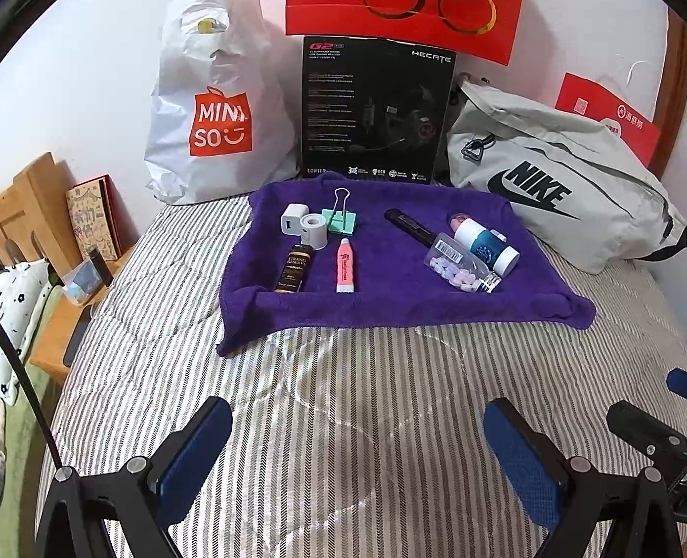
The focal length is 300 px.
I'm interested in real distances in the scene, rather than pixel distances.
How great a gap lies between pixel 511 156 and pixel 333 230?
0.282 metres

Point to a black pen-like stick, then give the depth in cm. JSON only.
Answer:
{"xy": [409, 224], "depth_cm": 35.9}

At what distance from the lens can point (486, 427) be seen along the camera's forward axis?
9.6 cm

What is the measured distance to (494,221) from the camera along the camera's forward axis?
1.253ft

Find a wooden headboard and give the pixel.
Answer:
[12, 212]

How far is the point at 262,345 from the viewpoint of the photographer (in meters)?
0.252

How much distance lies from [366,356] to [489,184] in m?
0.326

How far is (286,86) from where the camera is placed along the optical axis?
37.9cm

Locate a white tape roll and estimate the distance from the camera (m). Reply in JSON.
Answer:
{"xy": [313, 230], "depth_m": 0.318}

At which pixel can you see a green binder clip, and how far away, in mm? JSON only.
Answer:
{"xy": [342, 216], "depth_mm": 355}

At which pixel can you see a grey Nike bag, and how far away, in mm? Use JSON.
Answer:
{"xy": [560, 182], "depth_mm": 322}

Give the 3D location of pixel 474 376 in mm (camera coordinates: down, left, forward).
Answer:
(82, -112, 232)

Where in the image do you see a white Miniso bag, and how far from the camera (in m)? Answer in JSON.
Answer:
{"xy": [214, 113], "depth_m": 0.316}

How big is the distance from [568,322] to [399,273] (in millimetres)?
203

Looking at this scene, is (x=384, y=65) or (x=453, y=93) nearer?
(x=384, y=65)

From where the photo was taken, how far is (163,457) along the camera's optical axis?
0.211ft

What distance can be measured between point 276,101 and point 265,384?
0.346 metres

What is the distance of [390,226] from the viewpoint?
0.373 metres

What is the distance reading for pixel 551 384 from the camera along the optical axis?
8.78 inches

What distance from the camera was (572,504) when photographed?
4.2 cm

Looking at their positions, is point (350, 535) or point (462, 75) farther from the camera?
point (462, 75)

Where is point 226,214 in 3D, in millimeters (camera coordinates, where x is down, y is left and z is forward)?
(-93, 165, 401)

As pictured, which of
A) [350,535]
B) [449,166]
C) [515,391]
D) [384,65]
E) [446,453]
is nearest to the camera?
[350,535]
